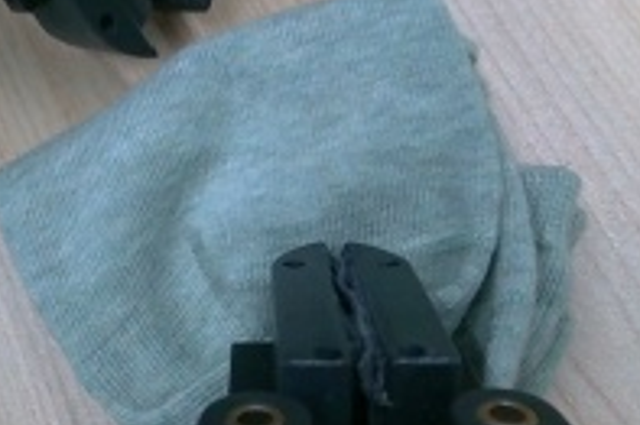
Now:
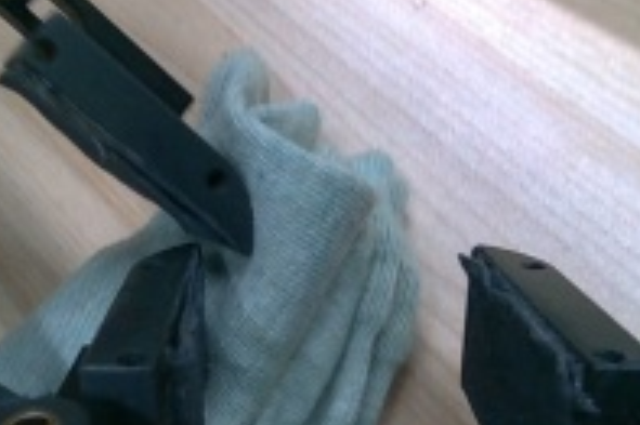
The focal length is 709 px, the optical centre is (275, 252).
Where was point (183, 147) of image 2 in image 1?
moved
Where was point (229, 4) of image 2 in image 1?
[467, 31]
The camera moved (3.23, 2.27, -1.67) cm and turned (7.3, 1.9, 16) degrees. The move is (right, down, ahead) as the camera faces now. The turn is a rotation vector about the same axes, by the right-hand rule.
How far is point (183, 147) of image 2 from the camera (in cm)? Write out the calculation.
Match in image 1: it moved, so can't triangulate
Depth by eye ≈ 9.6 cm
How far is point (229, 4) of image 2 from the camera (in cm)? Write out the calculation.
Match in image 1: (467, 31)
Lens distortion: small
Corrected for the turn = (467, 31) rotated by (-7.3, -1.9, -16) degrees = (383, 88)
Parallax in x = 383 - 229 = 154 px
Pixels from centre = 383 - 275 = 108 px
Depth = (focal length * move right - pixels from centre * move ahead) / parallax = (709 * 3.23 - 108 * (-1.67)) / 154 = (2290.07 - (-180.36)) / 154 = 2470.43 / 154 = 16.0 cm
